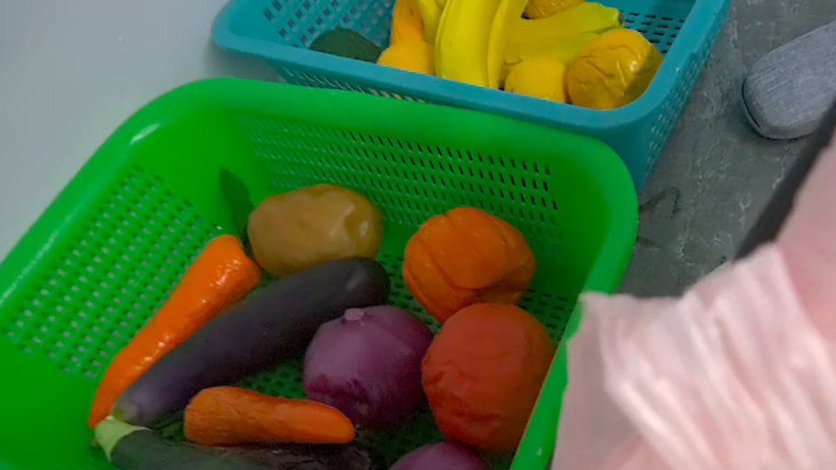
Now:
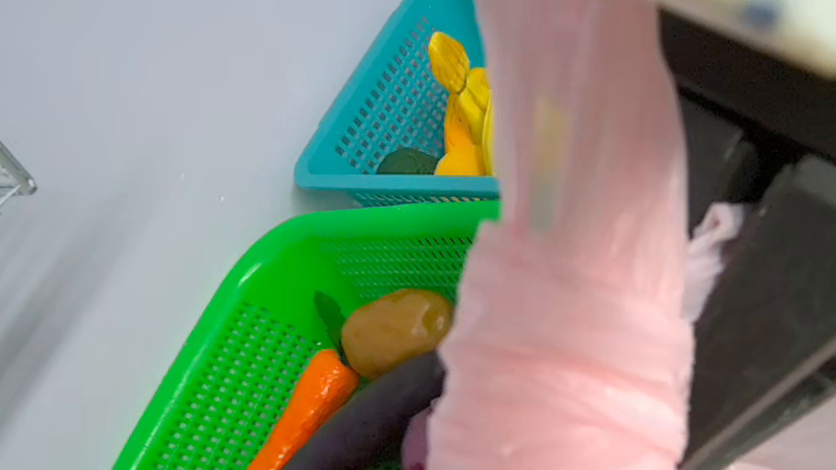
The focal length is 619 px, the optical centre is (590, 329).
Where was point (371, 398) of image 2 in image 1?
[275, 298]
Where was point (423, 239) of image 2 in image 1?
[356, 133]
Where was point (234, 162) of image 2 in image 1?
[139, 0]
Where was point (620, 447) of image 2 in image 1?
moved
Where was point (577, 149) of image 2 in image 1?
moved
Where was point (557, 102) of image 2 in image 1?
moved
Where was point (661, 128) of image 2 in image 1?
moved
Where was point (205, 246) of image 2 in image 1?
[93, 91]
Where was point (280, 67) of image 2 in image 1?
out of view
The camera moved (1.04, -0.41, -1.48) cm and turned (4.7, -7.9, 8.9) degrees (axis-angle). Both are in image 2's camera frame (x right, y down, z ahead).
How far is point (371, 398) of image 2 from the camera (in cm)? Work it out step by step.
Match in image 1: (275, 298)
Lens distortion: small
Without the rotation = (275, 298) rotated by (-4.7, 7.9, -8.9) degrees = (378, 389)
Disparity in y = 389 - 398 = -9 px, too small to triangulate
Depth: about 41.6 cm
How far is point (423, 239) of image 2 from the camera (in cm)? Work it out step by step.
Match in image 1: (356, 133)
Lens distortion: small, but non-square pixels can throw off triangulation
Depth: about 42.7 cm
